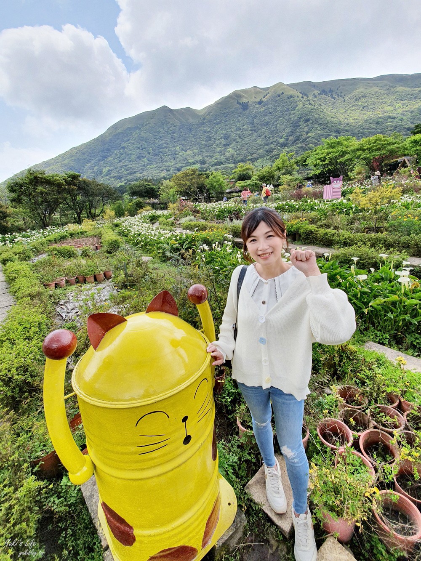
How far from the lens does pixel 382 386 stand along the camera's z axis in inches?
80.4

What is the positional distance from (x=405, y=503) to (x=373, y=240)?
19.1 ft

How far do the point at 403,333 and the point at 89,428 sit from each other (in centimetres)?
359

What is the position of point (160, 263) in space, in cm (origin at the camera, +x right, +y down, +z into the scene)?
(-143, -49, 688)

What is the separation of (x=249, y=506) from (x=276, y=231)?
5.62 feet

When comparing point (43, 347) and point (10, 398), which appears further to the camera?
point (10, 398)

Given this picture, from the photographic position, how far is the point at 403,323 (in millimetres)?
2959

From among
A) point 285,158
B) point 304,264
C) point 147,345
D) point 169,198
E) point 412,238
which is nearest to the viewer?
point 147,345

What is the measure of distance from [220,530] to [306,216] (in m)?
9.67

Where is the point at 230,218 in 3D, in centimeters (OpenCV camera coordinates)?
(103, -325, 1272)

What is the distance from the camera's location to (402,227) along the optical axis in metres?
6.10

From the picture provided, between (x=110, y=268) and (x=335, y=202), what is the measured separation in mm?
9683

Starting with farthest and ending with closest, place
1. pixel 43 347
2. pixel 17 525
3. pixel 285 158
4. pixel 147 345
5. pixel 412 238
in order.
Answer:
pixel 285 158 > pixel 412 238 > pixel 17 525 > pixel 147 345 > pixel 43 347

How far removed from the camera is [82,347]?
277 centimetres

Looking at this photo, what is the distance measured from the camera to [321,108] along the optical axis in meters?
77.0

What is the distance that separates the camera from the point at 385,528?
49.4 inches

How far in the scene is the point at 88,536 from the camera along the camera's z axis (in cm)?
144

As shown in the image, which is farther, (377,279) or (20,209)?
(20,209)

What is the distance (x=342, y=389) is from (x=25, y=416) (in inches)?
111

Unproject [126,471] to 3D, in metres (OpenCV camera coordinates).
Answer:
(-0.30, 0.68, 0.86)

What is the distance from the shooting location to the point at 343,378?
7.55 feet

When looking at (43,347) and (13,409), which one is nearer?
(43,347)

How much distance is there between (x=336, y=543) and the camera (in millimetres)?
1299
